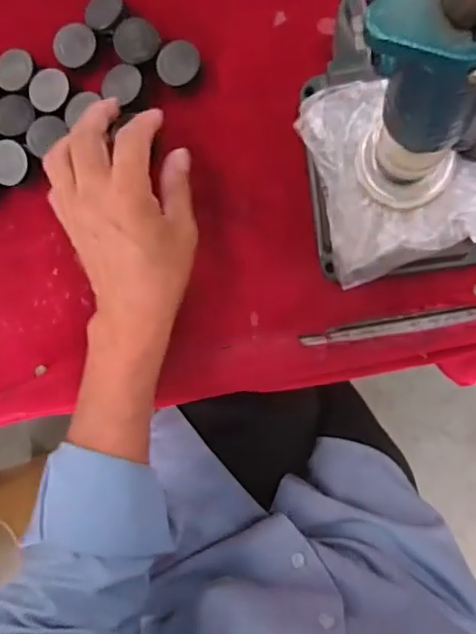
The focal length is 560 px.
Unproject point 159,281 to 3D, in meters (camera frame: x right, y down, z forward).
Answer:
(-0.050, -0.022, 0.359)

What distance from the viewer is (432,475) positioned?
103.5cm

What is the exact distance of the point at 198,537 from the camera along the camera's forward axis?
0.474 metres

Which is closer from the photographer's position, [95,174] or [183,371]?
[95,174]

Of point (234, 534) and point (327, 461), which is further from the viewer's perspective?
point (327, 461)

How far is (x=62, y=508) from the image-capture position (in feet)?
1.188

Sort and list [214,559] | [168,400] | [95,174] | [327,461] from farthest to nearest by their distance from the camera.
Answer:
[327,461] > [214,559] > [168,400] > [95,174]

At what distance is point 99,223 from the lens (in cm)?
35.8

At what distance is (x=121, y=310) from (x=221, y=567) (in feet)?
0.804

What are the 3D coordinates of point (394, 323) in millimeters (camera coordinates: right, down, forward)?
(110, 5, 395)

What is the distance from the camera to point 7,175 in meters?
0.430

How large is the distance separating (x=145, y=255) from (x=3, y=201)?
0.158 metres

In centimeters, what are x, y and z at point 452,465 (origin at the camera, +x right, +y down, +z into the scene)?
(39.6, 27.4, 103.2)

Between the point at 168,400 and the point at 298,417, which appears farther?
the point at 298,417

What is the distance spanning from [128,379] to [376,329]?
0.574ft

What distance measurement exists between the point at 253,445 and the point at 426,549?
7.16 inches

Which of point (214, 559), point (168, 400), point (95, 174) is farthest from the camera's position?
point (214, 559)

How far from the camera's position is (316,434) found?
54.5cm

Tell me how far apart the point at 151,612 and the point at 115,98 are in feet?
1.282

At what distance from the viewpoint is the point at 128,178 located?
0.351 m

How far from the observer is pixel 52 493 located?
36.7 cm

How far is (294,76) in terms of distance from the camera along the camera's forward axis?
415 millimetres

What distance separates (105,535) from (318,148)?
0.285m
